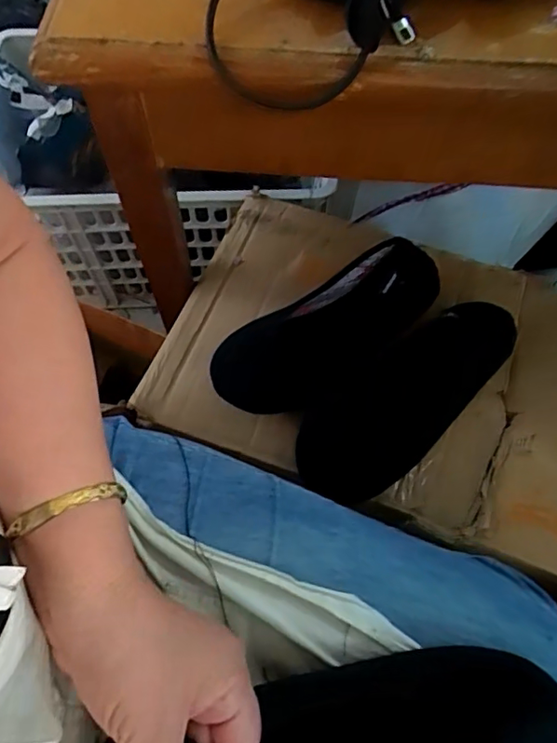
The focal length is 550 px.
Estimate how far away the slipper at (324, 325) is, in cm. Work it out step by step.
Edge pixels: (218, 395), (435, 264)
True span across the view ≈ 26.0 cm
Span in the image = √((435 − 218)² + (395 − 264)²) = 253 px
Distance = focal length × true span / span in the image = 550 × 26.0 / 253 = 56.5 cm
